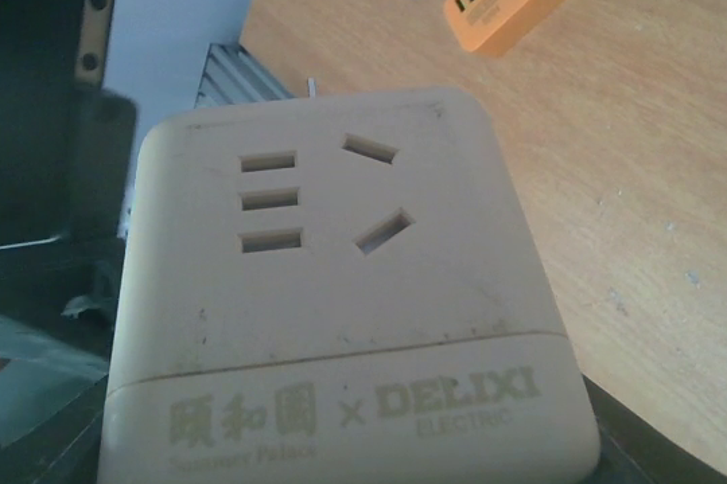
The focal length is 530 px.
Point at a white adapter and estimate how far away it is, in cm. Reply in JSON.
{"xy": [341, 338], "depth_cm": 5.9}
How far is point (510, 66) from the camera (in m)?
0.378
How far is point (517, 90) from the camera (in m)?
0.374
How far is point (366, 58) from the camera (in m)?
0.496
